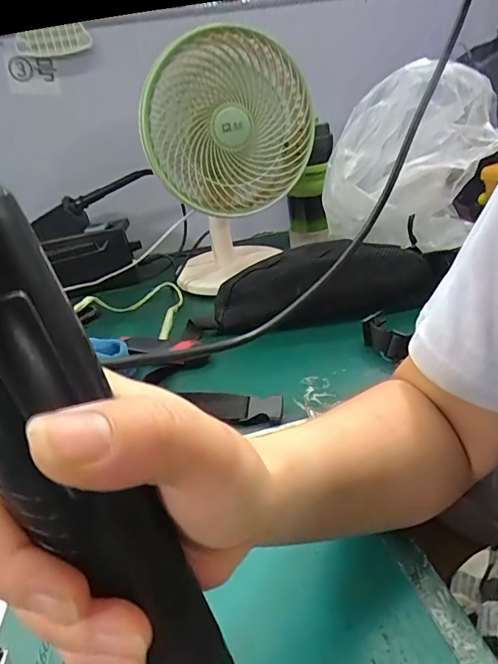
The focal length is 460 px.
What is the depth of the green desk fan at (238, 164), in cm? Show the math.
Opposite edges: (200, 27), (262, 261)
True size ≈ 35.3 cm
Size in pixels = √((262 - 200)² + (261 - 27)²) = 242 px
Distance = focal length · true size / size in pixels = 460 · 35.3 / 242 = 67.1 cm
